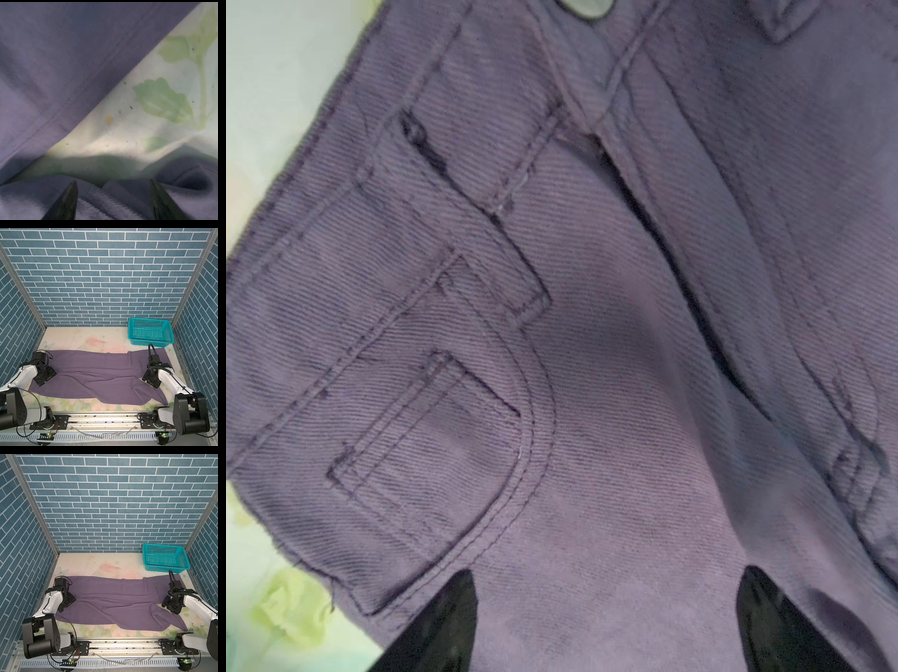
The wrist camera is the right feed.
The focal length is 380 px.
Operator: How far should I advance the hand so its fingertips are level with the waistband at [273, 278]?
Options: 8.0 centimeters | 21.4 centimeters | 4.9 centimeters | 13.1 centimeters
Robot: 4.9 centimeters
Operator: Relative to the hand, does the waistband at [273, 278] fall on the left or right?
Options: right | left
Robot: left
